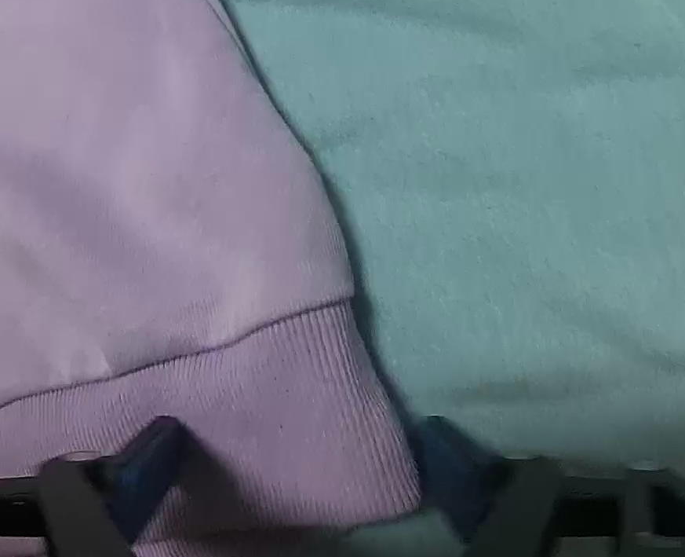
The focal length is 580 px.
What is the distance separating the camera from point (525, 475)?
0.09 meters

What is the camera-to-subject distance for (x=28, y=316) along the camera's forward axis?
180 millimetres

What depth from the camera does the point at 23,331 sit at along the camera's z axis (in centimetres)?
17.9

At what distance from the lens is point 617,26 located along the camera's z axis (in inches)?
5.86

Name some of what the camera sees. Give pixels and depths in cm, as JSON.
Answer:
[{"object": "blue blanket", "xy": [616, 100], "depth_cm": 14.7}, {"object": "hem", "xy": [271, 398], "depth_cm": 13.6}, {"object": "sweatshirt", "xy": [51, 218], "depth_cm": 18.4}]

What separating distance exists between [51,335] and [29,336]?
1.2cm

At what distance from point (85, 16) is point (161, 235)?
11.0cm

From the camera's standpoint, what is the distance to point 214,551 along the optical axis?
0.14 m

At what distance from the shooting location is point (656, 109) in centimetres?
14.3

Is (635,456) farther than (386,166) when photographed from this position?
No

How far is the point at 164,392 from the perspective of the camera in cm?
14.4

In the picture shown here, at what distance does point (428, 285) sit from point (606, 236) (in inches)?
1.98

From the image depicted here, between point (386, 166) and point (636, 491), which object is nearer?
point (636, 491)

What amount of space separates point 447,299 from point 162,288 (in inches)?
3.18

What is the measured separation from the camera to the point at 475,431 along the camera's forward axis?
0.15 m

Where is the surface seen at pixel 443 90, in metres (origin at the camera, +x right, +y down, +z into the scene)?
(0.030, -0.055, 0.163)

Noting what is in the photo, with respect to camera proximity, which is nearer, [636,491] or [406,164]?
[636,491]

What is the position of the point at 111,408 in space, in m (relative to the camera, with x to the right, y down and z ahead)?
(-0.063, 0.036, 0.149)
